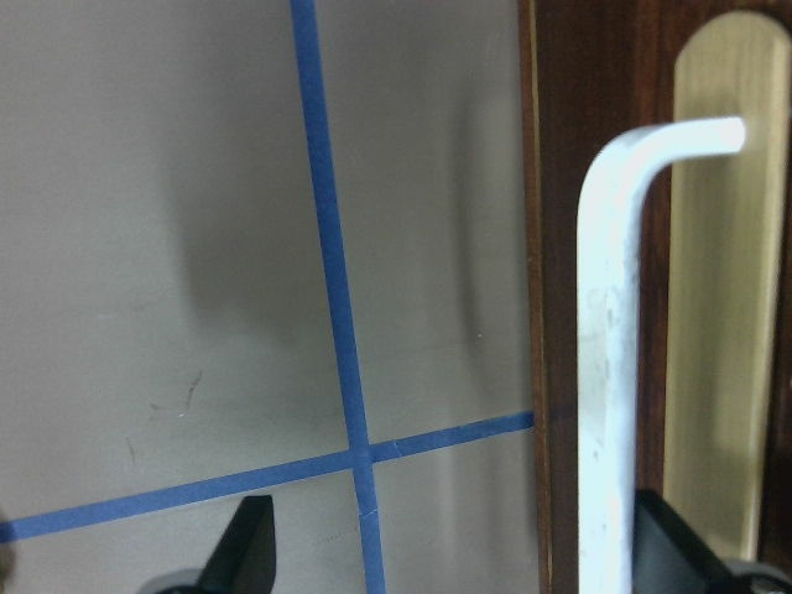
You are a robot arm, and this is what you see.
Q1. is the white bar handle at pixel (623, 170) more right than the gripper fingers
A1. Yes

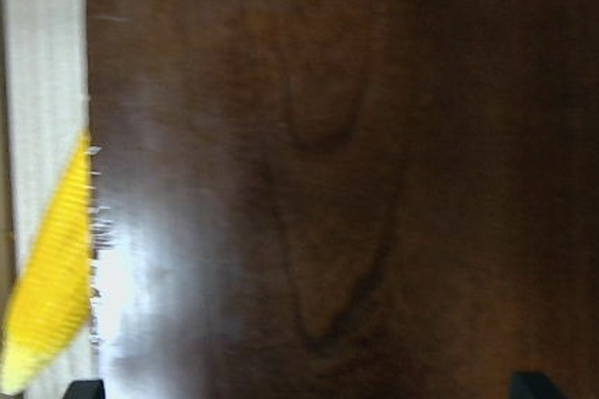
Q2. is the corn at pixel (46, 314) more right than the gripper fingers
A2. No

